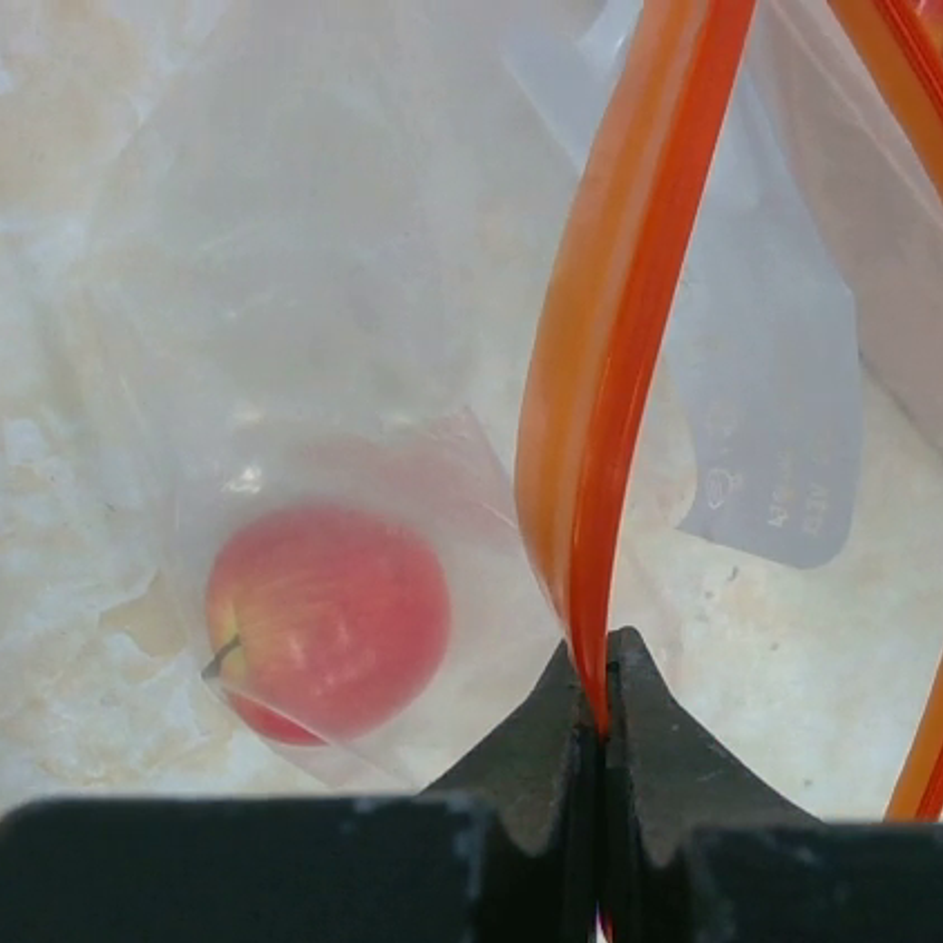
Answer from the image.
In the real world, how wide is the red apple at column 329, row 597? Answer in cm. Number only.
9
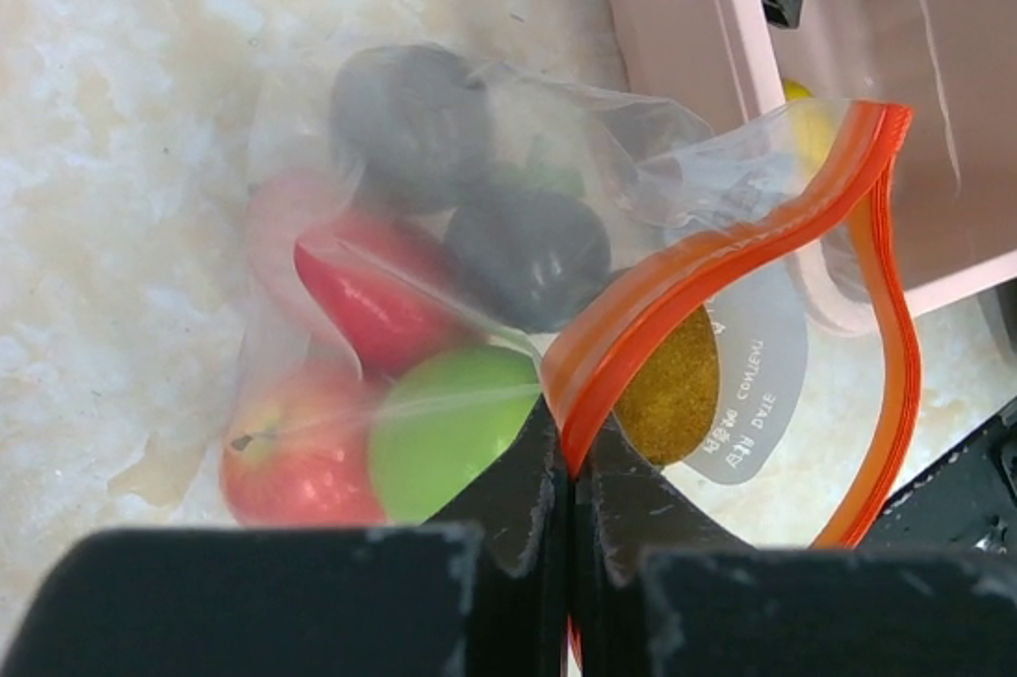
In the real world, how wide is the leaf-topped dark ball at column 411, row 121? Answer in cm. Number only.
8
